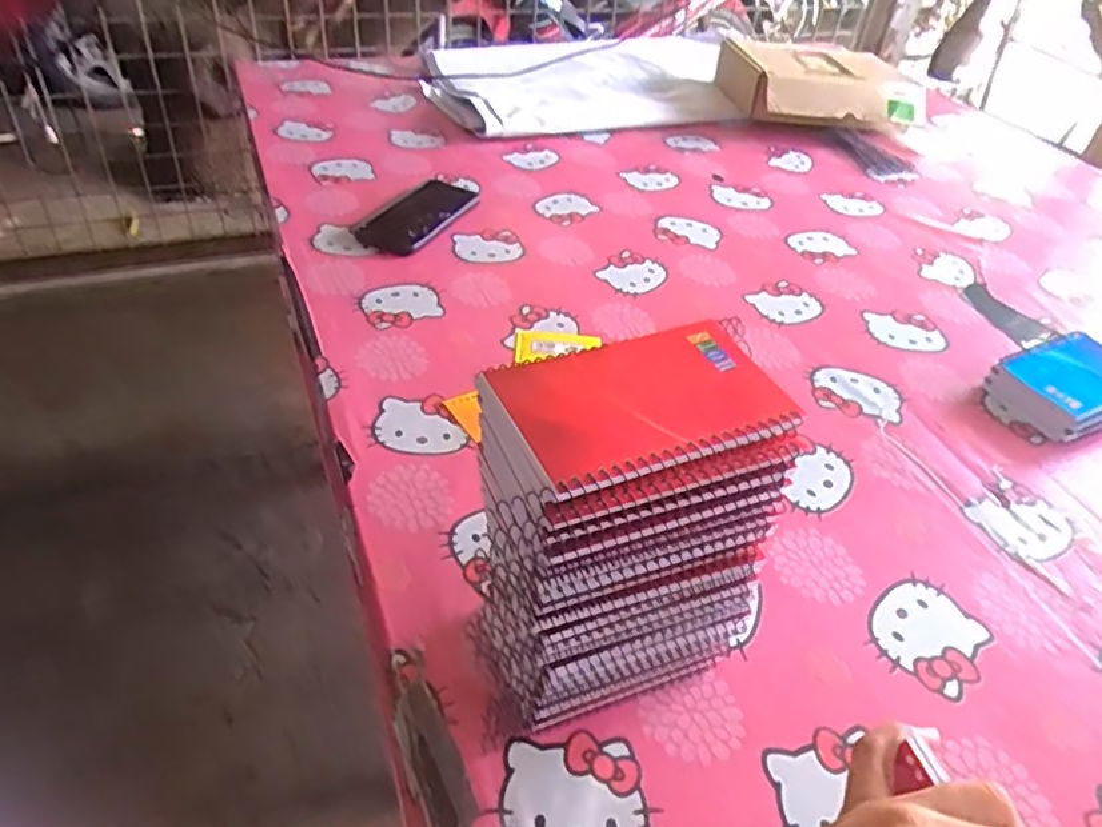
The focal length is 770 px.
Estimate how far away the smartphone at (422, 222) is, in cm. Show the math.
Opposite edges: (368, 249), (466, 188)
Real size parallel to the image plane ≈ 13.4 cm
Size in pixels = √((466 − 368)² + (249 − 188)²) = 115 px
Distance = focal length × real size / size in pixels = 770 × 13.4 / 115 = 89.7 cm
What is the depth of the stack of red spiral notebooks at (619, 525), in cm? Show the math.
Opposite edges: (637, 337), (637, 695)
Real size parallel to the image plane ≈ 19.4 cm
Size in pixels = 695 − 337 = 358 px
Distance = focal length × real size / size in pixels = 770 × 19.4 / 358 = 41.7 cm
